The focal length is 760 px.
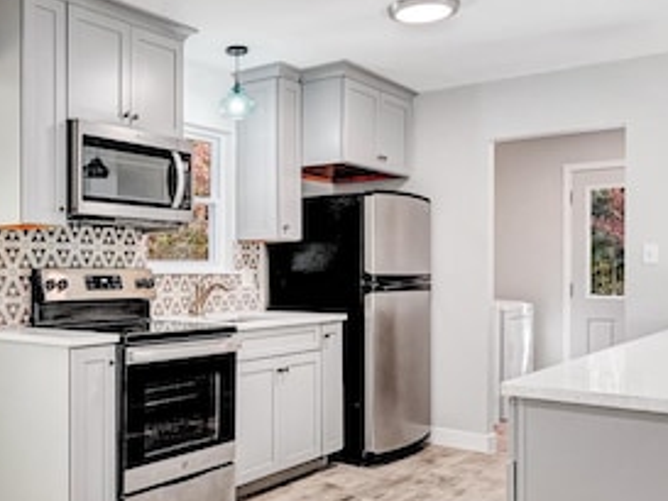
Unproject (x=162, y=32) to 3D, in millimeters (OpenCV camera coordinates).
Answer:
(-861, -1083, 3724)

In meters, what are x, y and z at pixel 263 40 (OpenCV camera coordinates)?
(-0.40, -1.14, 4.16)

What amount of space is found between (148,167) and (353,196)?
1.51 meters

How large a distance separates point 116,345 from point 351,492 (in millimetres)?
1697

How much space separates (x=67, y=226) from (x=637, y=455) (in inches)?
97.5

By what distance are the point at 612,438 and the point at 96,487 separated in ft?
6.45

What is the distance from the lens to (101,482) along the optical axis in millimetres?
2931

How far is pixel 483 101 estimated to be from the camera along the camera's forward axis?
5228 millimetres

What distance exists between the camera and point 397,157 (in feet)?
17.3

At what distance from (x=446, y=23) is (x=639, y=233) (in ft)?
5.59

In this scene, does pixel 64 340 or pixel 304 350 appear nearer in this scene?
pixel 64 340

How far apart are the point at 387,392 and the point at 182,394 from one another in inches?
67.7

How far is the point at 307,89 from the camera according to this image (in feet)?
15.8

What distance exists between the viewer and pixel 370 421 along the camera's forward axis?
461cm

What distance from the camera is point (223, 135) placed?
15.6 ft

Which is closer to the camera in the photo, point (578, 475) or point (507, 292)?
point (578, 475)

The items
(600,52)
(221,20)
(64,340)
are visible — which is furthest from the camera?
(600,52)

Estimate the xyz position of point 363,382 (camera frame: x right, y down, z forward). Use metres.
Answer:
(0.15, 0.80, 4.64)

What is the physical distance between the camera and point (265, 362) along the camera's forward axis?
398 cm

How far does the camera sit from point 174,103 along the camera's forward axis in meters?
3.80

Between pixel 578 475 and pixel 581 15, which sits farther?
pixel 581 15

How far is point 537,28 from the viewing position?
416 cm

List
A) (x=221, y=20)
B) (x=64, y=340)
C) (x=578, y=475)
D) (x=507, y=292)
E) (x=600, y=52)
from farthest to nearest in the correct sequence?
(x=507, y=292) → (x=600, y=52) → (x=221, y=20) → (x=64, y=340) → (x=578, y=475)
